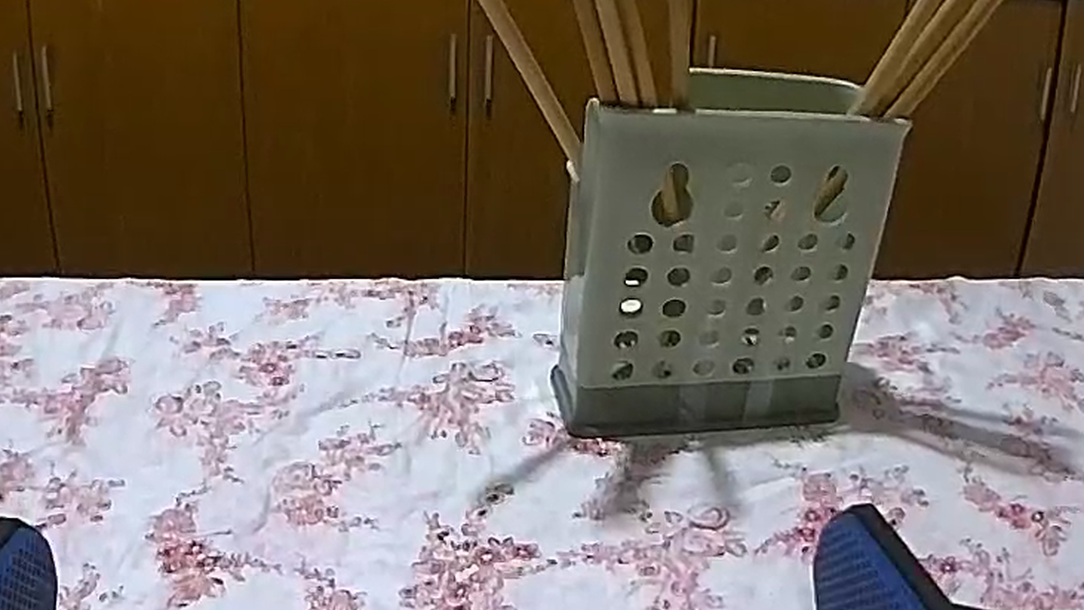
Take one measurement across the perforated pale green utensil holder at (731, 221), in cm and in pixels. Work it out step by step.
Physical size ≈ 15.8 cm
Opposite edges: (711, 429), (748, 72)
Apparent size = √((748 − 711)² + (429 − 72)²) = 359 px
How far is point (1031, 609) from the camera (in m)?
0.268
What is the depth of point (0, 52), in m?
1.469
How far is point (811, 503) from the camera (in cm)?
33.9
